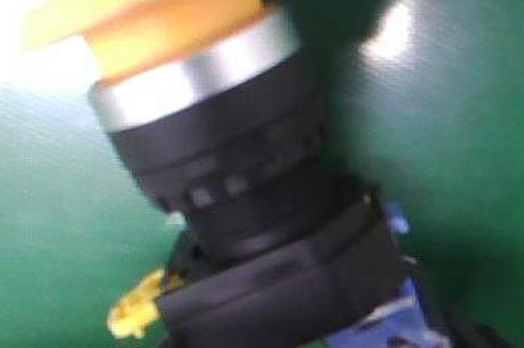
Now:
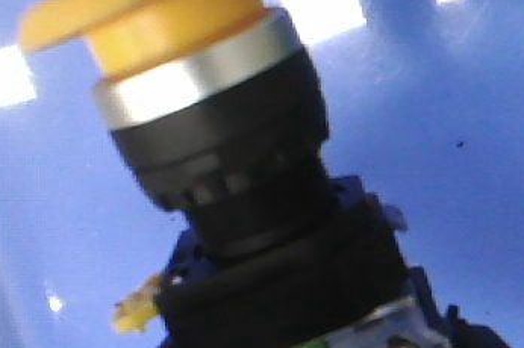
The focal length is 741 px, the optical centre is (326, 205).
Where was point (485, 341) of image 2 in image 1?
on the gripper
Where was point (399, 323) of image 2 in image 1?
moved
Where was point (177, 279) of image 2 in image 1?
on the gripper
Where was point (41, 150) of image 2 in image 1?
out of view
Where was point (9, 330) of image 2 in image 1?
out of view
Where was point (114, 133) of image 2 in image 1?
on the gripper
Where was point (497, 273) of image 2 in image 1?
out of view
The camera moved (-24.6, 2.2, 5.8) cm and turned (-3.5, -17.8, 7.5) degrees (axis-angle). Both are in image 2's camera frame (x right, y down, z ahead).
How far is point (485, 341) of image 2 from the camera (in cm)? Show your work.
Same point in image 1: it moves with the camera, so can't triangulate
Depth by eye ~ 11.2 cm
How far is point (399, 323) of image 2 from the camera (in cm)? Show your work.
Same point in image 1: it moved, so can't triangulate
Depth by eye ~ 10.7 cm
